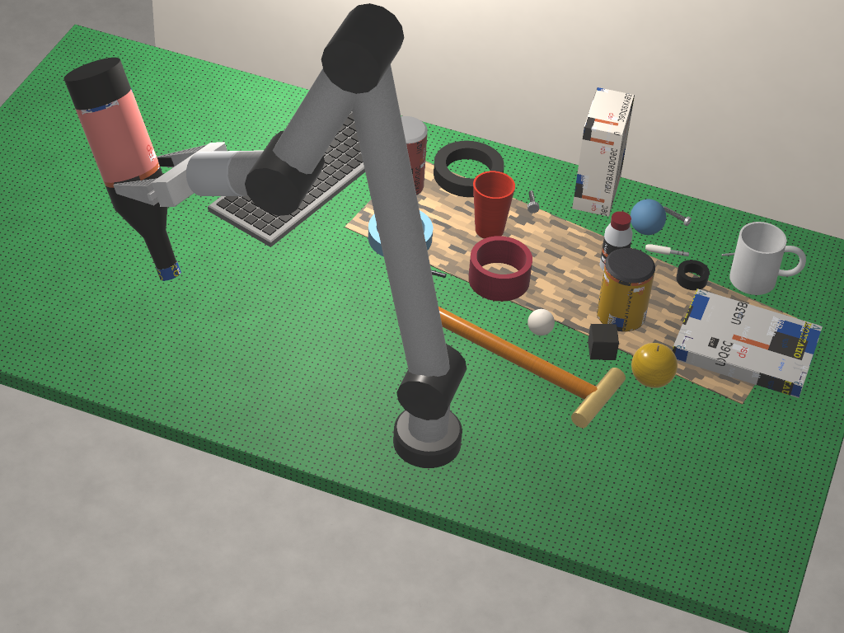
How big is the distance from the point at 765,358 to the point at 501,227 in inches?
18.23

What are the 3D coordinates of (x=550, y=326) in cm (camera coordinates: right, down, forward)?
(19.1, 1.5, 265.7)

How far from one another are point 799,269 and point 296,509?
105.4 centimetres

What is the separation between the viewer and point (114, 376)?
2.578 m

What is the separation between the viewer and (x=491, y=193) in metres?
2.815

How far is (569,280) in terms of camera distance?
2763mm

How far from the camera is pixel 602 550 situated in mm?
2399

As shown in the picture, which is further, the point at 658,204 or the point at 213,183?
the point at 658,204

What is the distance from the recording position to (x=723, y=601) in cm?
235.0

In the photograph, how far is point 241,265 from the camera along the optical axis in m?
2.752

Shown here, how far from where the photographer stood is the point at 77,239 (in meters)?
2.776

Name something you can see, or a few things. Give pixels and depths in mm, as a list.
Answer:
- cube [603,341]: 2620 mm
- plug [664,250]: 2811 mm

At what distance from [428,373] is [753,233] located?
0.667 meters

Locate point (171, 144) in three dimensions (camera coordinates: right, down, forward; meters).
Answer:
(-0.412, -0.282, 2.947)

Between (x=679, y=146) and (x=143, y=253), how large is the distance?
40.96 inches

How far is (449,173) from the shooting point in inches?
113.82

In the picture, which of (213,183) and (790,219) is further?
(790,219)

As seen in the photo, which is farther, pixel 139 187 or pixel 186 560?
pixel 186 560
